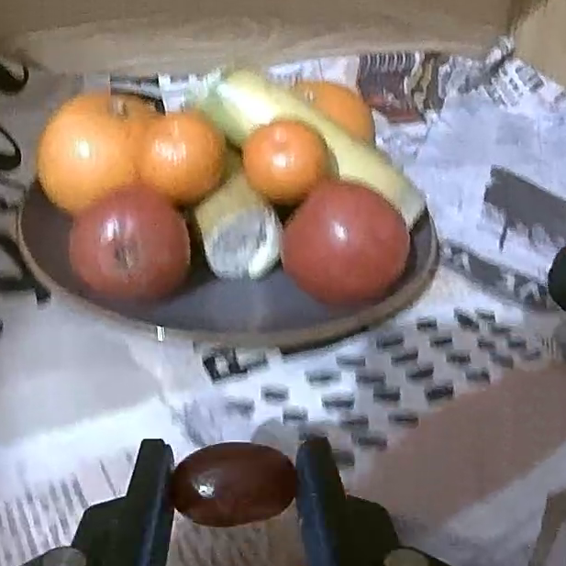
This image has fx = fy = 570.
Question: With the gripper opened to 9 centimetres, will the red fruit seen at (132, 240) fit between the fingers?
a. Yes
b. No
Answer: a

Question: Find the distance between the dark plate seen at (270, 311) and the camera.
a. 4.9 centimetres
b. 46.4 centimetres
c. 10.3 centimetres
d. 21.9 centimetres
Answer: d

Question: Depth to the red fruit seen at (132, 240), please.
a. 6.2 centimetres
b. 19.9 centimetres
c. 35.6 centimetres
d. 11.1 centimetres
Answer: b

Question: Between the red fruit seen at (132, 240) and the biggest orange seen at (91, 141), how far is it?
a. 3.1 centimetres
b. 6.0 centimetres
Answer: b

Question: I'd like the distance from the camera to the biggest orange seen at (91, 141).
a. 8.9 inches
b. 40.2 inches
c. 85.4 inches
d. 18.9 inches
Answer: a

